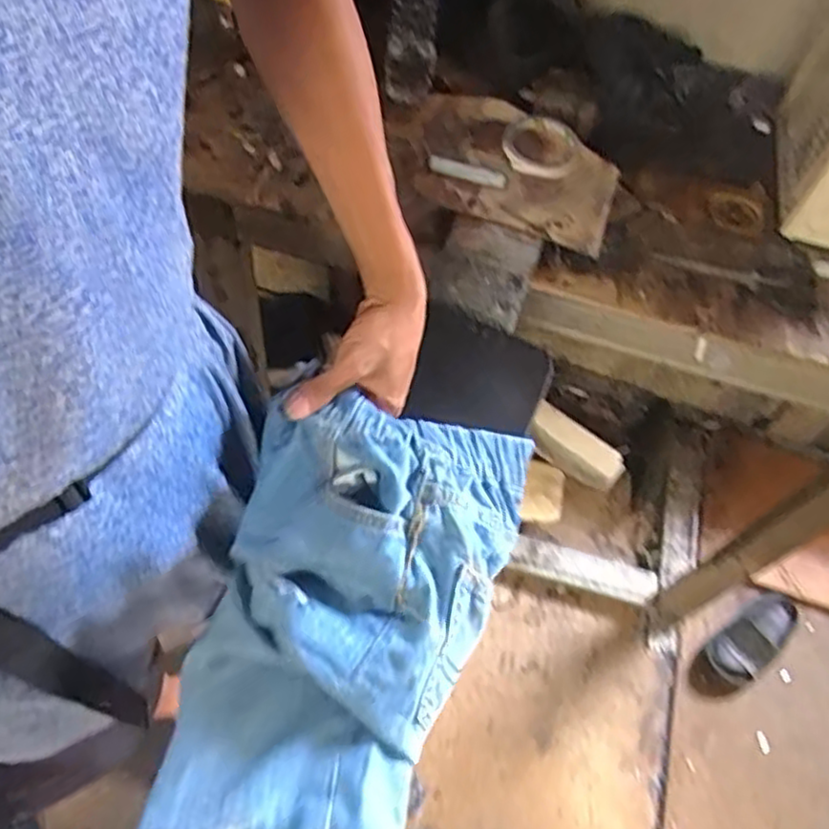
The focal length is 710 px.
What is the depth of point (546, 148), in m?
0.787
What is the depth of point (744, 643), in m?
1.327
